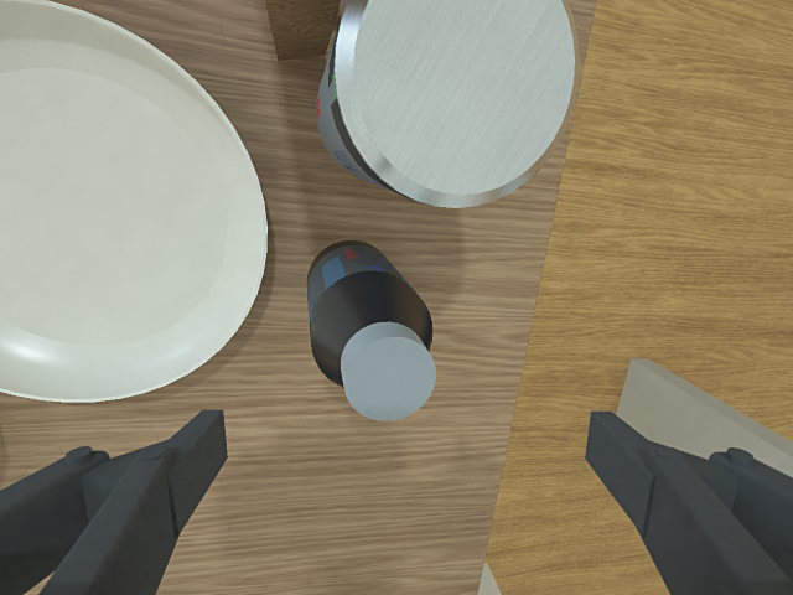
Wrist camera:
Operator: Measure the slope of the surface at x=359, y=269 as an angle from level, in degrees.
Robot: 90
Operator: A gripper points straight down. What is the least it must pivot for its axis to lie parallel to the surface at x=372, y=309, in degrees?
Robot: 27
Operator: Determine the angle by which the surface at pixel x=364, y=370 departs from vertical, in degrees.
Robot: 90
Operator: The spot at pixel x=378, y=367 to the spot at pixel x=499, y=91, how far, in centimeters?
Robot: 9
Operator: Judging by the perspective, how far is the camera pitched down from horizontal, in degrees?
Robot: 68
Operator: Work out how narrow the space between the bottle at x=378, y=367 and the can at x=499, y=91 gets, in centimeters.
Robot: 3
